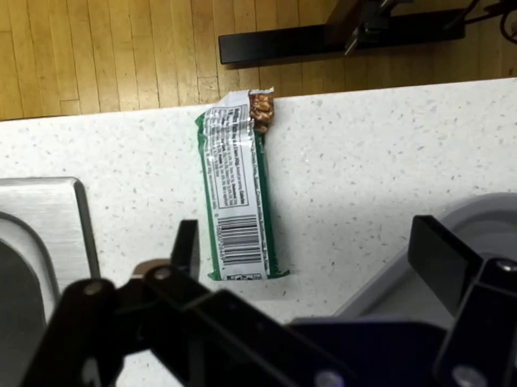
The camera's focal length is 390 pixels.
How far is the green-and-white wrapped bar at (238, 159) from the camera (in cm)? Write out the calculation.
Actual size ≈ 12.3 cm
Endpoints: (232, 92), (249, 280)
Size in the image = √((249 − 232)² + (280 − 92)²) = 189 px
Depth = focal length × actual size / size in the image = 390 × 12.3 / 189 = 25.4 cm
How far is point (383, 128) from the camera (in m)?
0.258
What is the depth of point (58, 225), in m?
0.280
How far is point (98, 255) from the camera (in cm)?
28.4
